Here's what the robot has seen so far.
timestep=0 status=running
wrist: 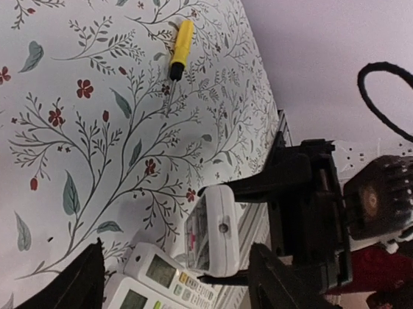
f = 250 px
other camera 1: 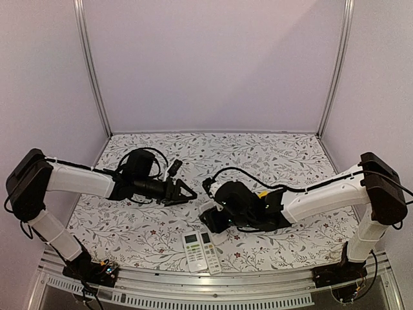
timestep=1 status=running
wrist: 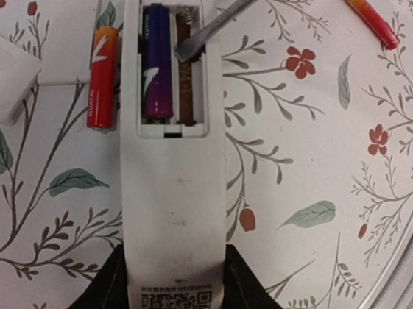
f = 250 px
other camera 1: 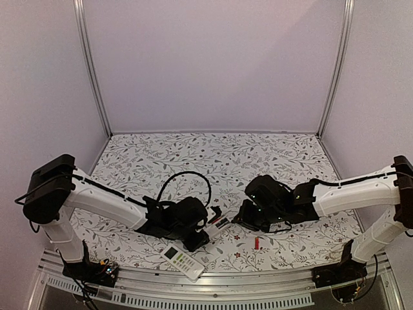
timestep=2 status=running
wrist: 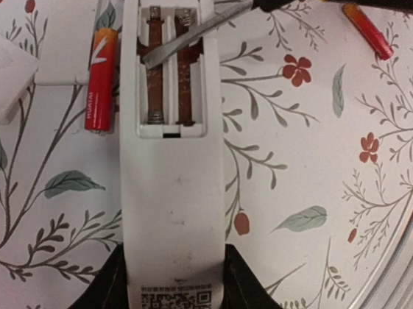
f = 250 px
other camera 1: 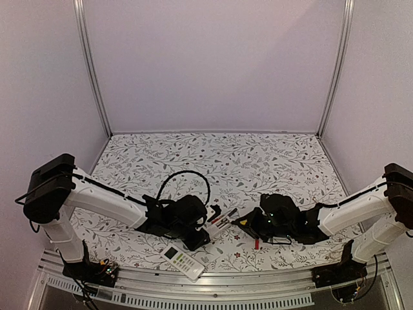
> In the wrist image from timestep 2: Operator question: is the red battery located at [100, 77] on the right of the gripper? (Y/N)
N
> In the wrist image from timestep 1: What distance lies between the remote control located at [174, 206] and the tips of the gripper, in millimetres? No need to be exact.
That's about 31 millimeters.
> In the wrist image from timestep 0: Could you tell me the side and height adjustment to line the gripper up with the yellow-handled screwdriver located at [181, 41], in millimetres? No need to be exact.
7 millimeters to the right and 58 millimeters up to line up with the yellow-handled screwdriver located at [181, 41].
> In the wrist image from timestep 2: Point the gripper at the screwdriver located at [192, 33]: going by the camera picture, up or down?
That's a move up.
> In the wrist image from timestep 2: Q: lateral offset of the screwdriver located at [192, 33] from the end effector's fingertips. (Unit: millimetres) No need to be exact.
Probably 6 millimeters to the right.
